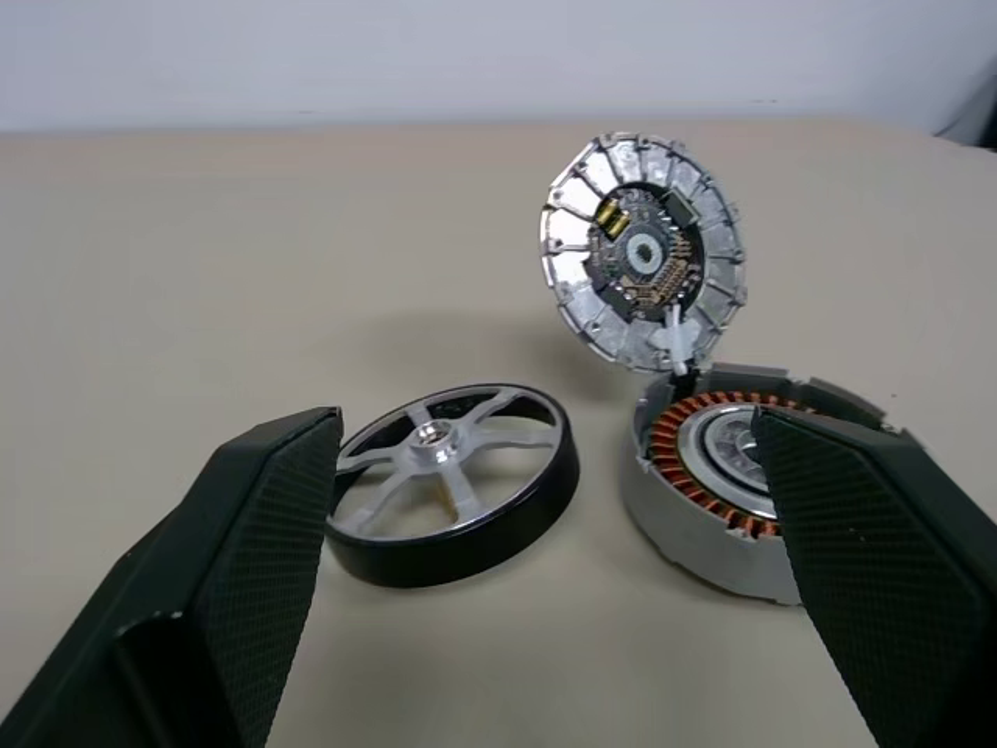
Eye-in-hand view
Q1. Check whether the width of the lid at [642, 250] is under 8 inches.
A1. yes

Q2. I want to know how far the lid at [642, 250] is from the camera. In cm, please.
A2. 23.5 centimetres, roughly.

